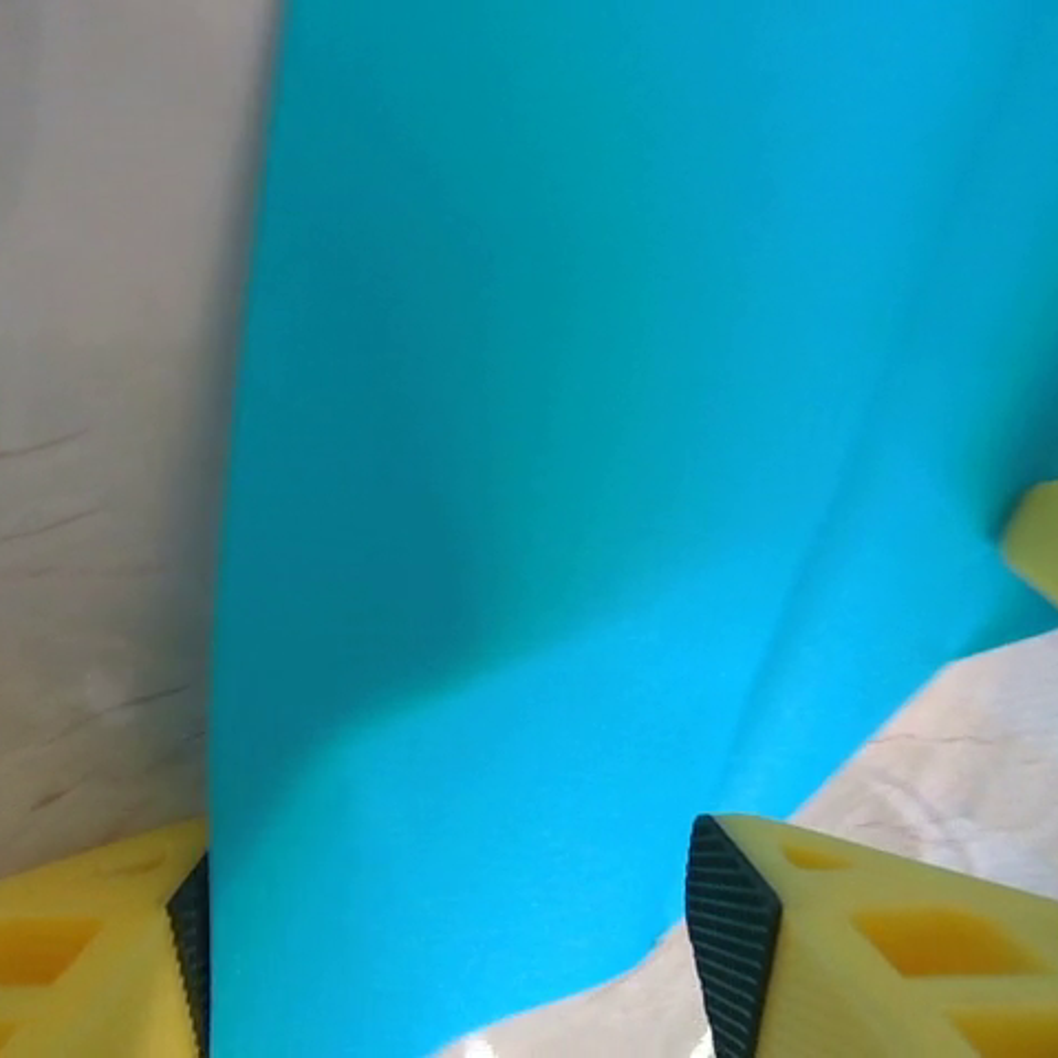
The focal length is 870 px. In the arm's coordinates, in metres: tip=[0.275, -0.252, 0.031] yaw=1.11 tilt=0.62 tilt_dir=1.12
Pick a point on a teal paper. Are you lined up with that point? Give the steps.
Teal paper: pixel (682, 325)
Where the gripper would land, going straight down: (411, 794)
Error right in the image ≈ 0.037 m
Error up in the image ≈ 0.051 m
Image right, in the arm's axes = (cos(yaw), sin(yaw)) = (cos(1.11), sin(1.11)) = (0.445, 0.896)
Image up, in the arm's axes = (-sin(yaw), cos(yaw)) = (-0.896, 0.445)
Move = error right · image right + error up · image up = 0.037 · (0.445, 0.896) + 0.051 · (-0.896, 0.445) = (-0.029, 0.056) m
Goal = tip + move = (0.275, -0.252) + (-0.029, 0.056) = (0.246, -0.196) m
Distance to move = √((-0.029)² + 0.056²) = 0.063 m
Lined up (within 0.02 m)? 0.063 ≥ 0.02, so no
